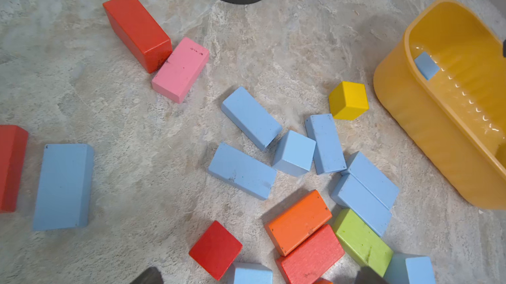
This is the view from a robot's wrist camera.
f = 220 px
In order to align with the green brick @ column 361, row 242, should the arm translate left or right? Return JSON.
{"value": "right"}
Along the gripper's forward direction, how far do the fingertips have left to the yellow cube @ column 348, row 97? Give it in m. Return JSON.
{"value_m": 0.170}
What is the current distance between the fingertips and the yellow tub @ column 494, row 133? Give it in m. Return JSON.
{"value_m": 0.402}
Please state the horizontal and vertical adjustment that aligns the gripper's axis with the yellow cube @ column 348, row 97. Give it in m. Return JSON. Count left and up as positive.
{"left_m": -0.092, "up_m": 0.025}
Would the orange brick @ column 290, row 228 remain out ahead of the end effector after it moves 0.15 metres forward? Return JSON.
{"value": false}
